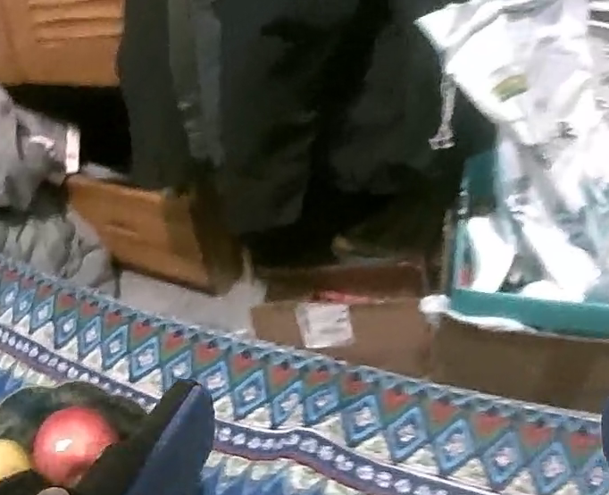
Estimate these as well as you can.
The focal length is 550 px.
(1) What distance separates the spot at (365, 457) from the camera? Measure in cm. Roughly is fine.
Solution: Somewhere near 37 centimetres.
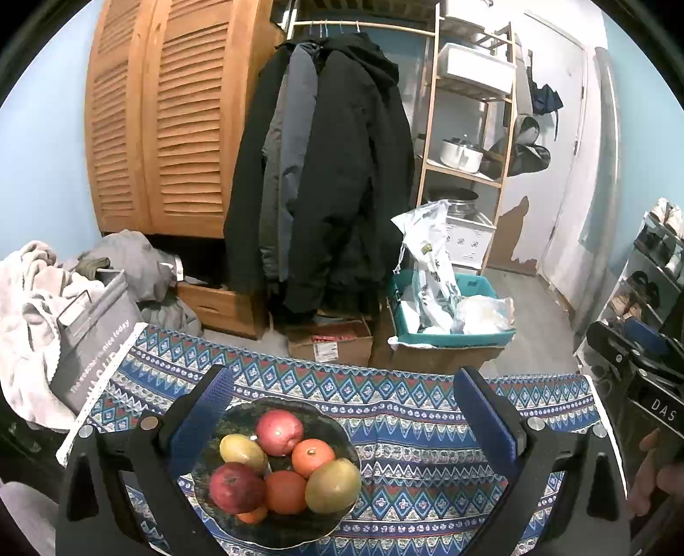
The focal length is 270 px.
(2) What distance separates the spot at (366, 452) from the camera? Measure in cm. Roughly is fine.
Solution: Somewhere near 34 centimetres.
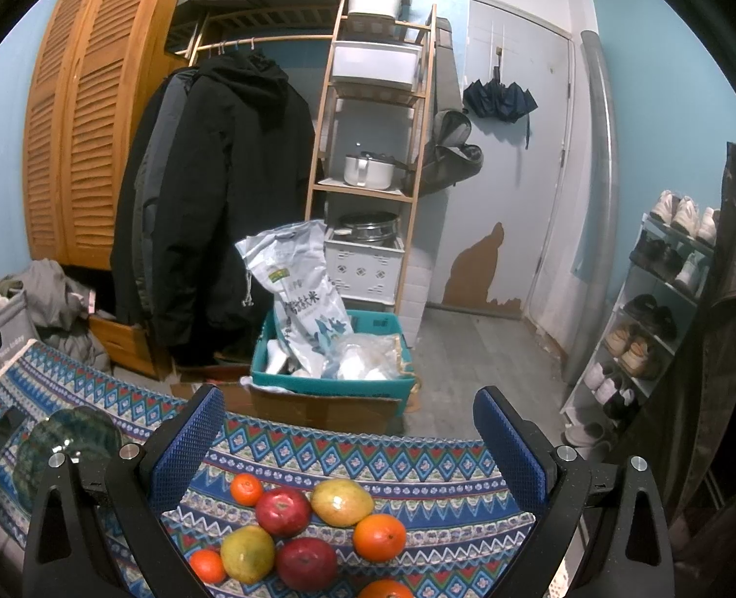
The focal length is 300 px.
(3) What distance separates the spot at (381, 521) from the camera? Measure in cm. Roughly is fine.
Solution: Somewhere near 29 centimetres.
